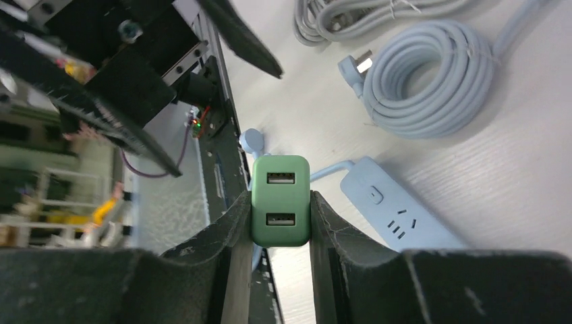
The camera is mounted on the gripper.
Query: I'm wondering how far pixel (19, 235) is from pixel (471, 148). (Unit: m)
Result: 4.366 meters
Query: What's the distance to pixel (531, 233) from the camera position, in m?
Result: 0.205 meters
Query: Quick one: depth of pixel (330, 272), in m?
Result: 0.065 meters
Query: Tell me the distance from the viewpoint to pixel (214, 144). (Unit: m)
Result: 0.554 meters
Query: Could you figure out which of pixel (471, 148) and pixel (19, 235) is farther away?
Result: pixel (19, 235)
